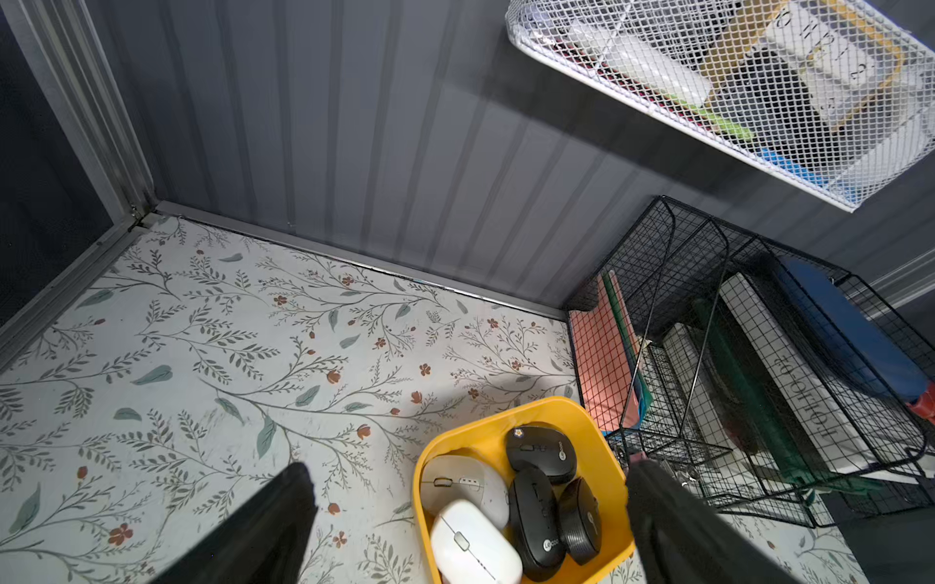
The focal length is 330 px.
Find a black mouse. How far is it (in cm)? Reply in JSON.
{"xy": [540, 448], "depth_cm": 40.5}
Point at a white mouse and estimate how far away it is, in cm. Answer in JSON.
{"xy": [475, 556], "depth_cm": 29.7}
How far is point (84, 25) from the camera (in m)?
0.342
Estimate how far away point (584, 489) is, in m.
0.369
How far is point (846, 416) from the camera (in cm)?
37.2
